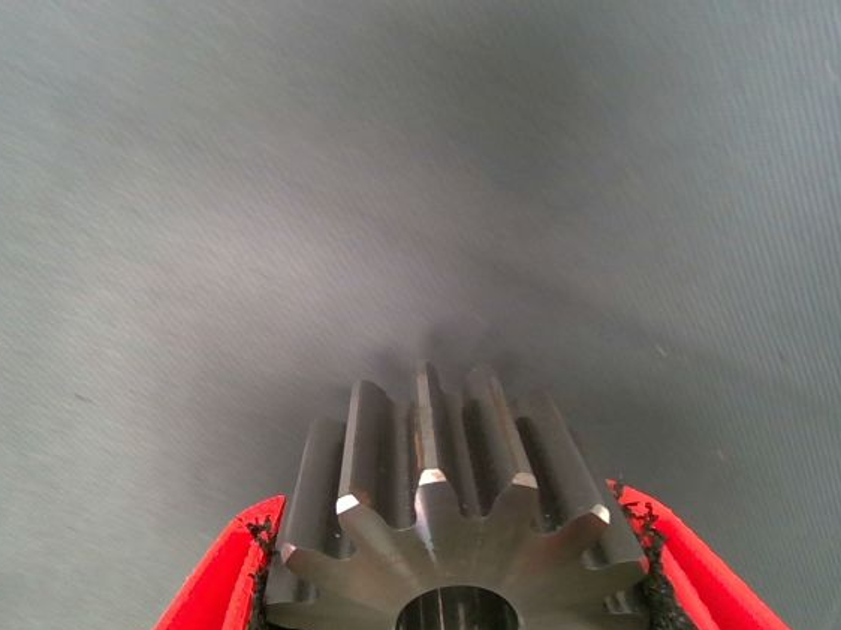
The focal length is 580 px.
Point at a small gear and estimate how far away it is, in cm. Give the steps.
Location: (461, 567)
Endpoints: (279, 541), (636, 541)
Size in pixels = 636 − 279 = 357 px
Real size ≈ 4.5 cm
Distance from the camera = focal length × real size / size in pixels = 580 × 4.5 / 357 = 7.3 cm
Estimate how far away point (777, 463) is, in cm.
12.5
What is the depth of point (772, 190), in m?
0.10
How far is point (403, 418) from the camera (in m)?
0.09
